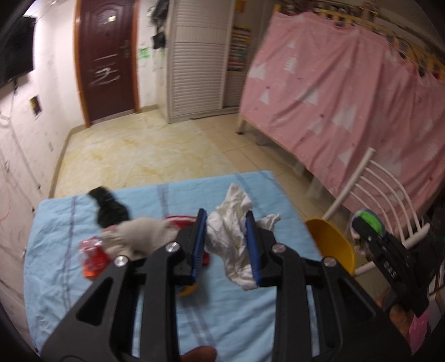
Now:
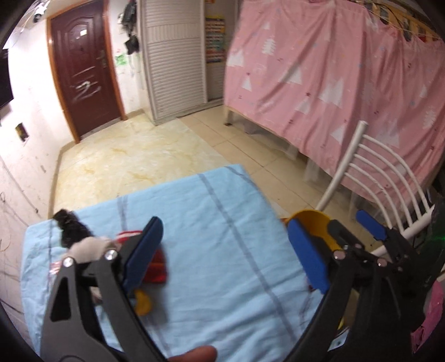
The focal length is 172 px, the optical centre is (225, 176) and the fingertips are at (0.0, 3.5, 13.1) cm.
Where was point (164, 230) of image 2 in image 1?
[207, 219]
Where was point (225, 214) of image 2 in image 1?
[260, 210]
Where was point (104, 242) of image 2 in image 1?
[161, 222]
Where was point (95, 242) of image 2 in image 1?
[150, 221]
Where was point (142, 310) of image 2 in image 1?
[185, 292]
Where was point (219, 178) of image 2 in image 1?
[253, 180]
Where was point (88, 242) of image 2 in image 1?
[142, 221]
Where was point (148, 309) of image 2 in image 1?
[191, 291]
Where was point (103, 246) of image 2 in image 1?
[161, 225]
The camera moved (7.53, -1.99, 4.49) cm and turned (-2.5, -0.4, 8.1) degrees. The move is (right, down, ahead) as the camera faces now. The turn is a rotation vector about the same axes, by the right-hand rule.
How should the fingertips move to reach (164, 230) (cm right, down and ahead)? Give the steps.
In image 1: (207, 219)
Lens distortion: too large to triangulate
Depth: about 24.5 cm
Right of the camera: about -9.4 cm
Down from the camera: about 8.4 cm
Offset = (right, down, depth) - fingertips = (-9.4, 8.4, 24.5) - (0.0, 3.5, 13.1) = (-9.4, 4.9, 11.4) cm
Between the fingers? no
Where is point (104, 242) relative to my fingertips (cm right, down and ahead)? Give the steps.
In image 1: (161, 222)
Lens distortion: too large to triangulate
Depth: about 15.4 cm
Right of the camera: about -14.2 cm
Down from the camera: about 7.9 cm
Offset = (right, down, depth) - fingertips = (-14.2, 7.9, 15.4) - (0.0, 3.5, 13.1) = (-14.2, 4.4, 2.3) cm
Between the fingers? no
